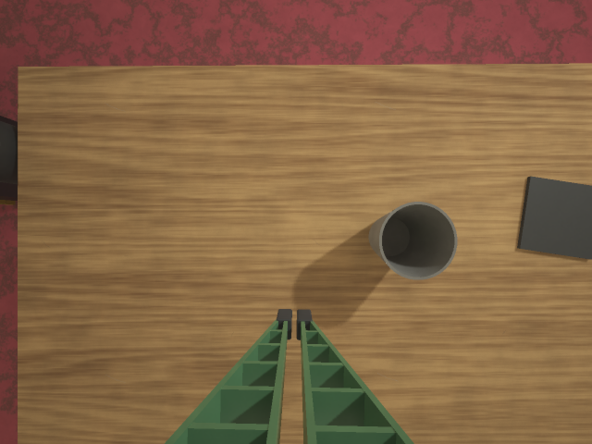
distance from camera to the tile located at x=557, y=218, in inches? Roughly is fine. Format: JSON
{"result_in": 16}
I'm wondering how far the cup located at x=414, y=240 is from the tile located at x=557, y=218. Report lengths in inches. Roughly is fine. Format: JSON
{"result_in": 8}
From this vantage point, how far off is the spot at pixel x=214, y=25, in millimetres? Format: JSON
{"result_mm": 1363}
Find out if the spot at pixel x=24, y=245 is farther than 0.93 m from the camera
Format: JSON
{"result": false}
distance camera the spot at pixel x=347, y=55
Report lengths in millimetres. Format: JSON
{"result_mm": 1362}
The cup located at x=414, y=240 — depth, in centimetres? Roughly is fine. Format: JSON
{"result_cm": 40}
